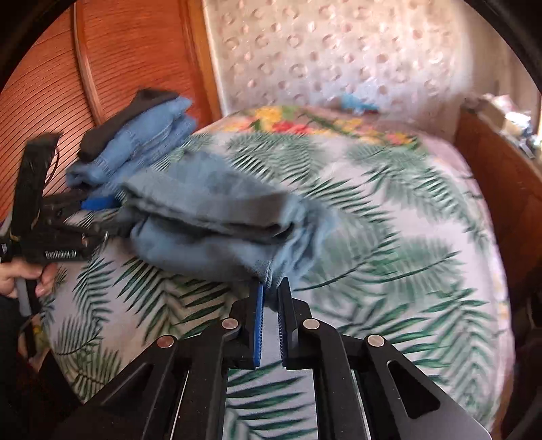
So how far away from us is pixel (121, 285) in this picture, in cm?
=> about 16.6 cm
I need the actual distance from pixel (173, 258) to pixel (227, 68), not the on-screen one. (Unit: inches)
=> about 92.0 in
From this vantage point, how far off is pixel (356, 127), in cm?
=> about 101.0 cm
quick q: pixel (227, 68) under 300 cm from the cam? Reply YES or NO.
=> YES
